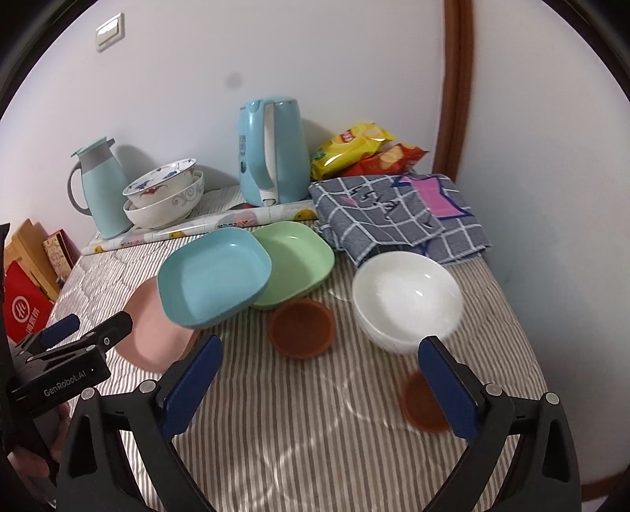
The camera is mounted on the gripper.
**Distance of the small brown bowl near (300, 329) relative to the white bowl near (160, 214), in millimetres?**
It's about 337mm.

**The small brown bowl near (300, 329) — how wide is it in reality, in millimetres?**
Around 71mm across.

